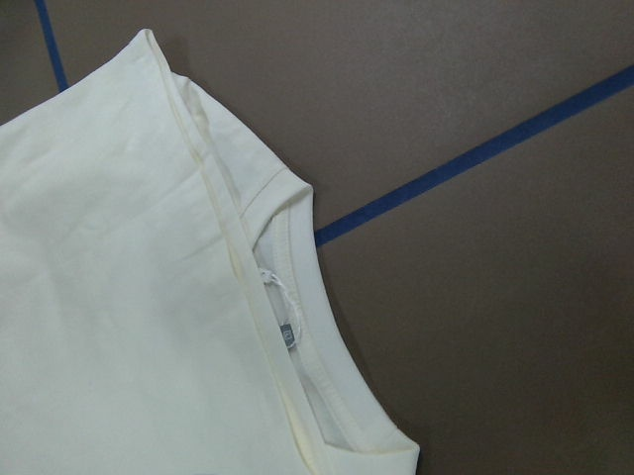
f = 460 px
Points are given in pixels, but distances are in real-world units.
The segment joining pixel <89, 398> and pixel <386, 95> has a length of 29 cm.
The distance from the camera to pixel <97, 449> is 32 cm.
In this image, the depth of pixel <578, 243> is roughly 24 cm.
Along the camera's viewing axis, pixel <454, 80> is 28 cm out.
